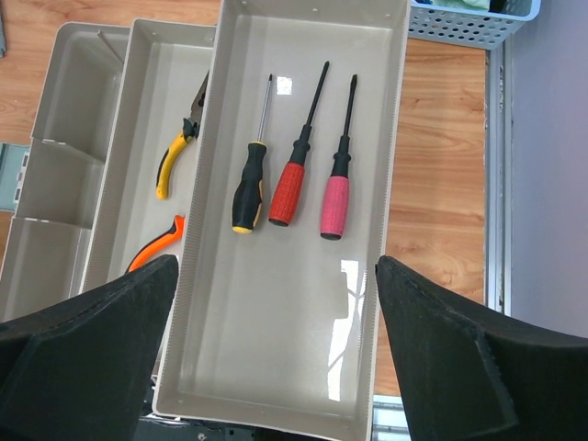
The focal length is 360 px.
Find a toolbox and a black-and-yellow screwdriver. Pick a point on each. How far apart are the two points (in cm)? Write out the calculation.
Toolbox: pixel (270, 342), depth: about 31.7 cm
Black-and-yellow screwdriver: pixel (248, 195), depth: about 31.5 cm
Offset across the image: about 13.2 cm
Depth offset = 31.7 - 31.5 = 0.2 cm
Straight-line distance = sqrt(offset across the image^2 + depth offset^2) = sqrt(13.2^2 + 0.2^2) = 13.2 cm
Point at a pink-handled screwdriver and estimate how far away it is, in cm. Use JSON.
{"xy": [335, 202], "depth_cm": 31.2}
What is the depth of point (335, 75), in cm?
35.0
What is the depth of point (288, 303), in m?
0.321
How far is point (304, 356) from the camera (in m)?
0.314
